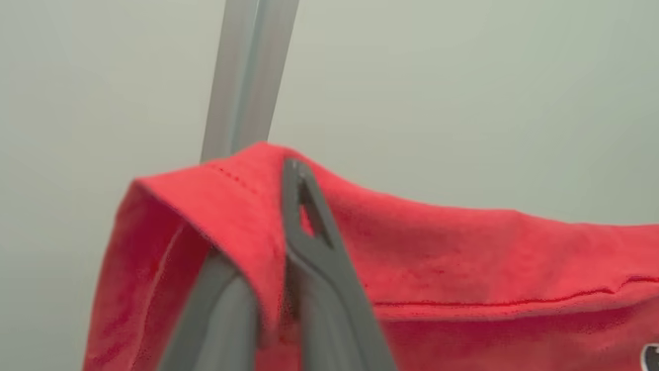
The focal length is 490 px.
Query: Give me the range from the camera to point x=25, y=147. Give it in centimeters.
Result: 39
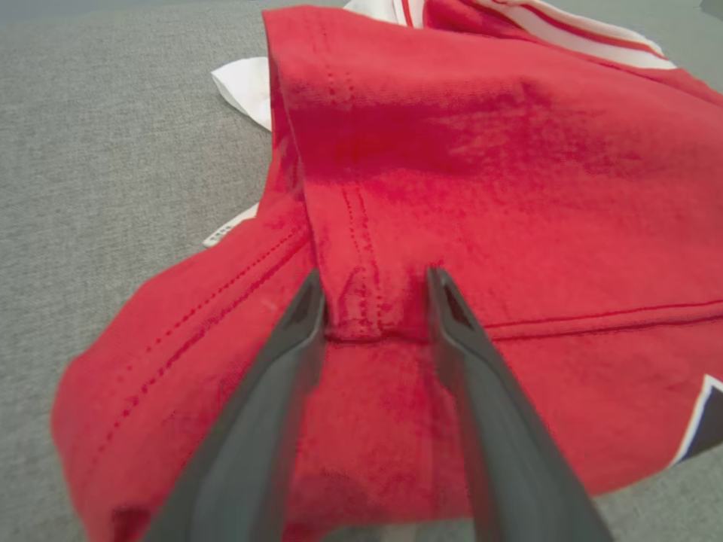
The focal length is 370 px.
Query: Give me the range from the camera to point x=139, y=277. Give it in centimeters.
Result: 12
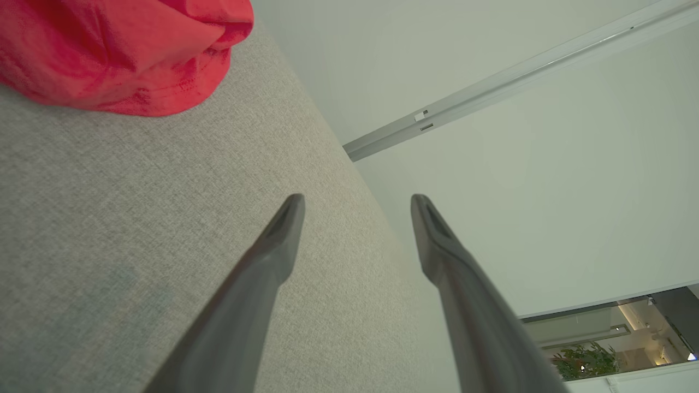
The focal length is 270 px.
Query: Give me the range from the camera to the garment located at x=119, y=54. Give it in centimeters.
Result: 12
